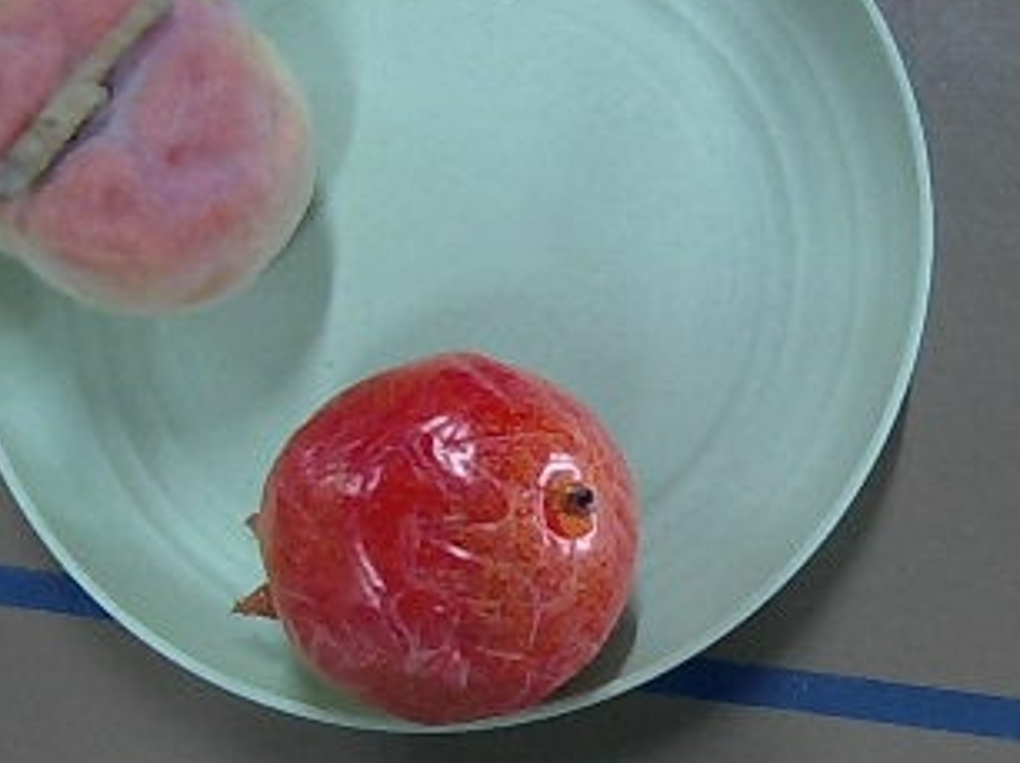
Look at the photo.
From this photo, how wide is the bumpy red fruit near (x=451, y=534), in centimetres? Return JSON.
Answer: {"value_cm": 7.7}
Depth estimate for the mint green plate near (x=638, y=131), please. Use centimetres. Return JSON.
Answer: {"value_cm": 38.4}
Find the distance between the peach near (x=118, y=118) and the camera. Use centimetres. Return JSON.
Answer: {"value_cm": 31.9}
